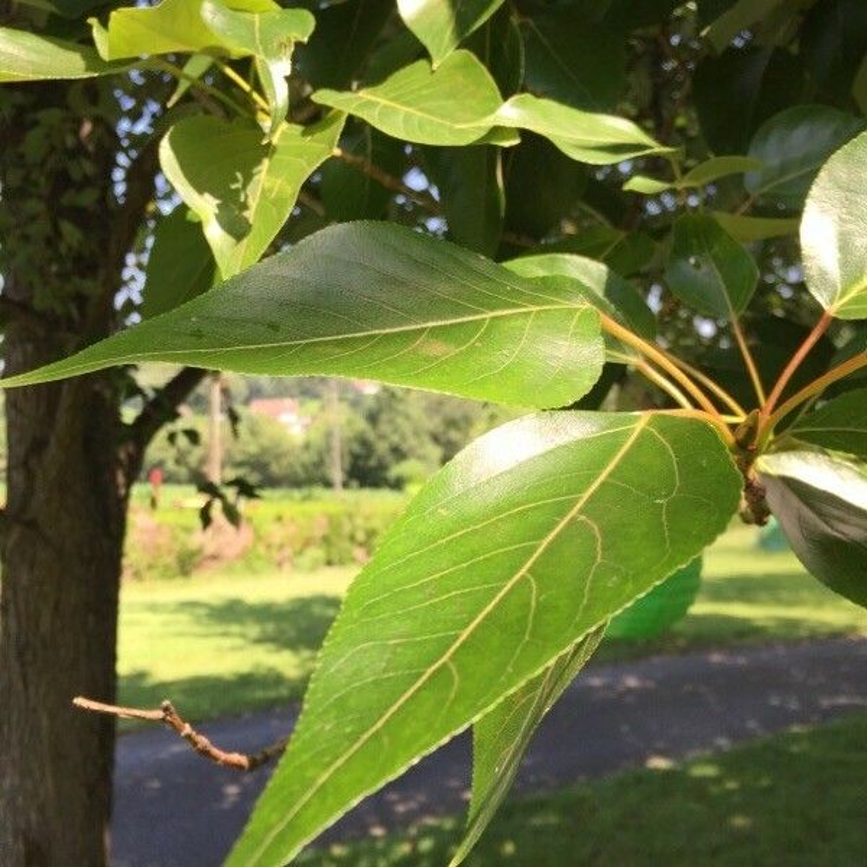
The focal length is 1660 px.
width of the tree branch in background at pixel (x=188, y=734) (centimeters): 0.9
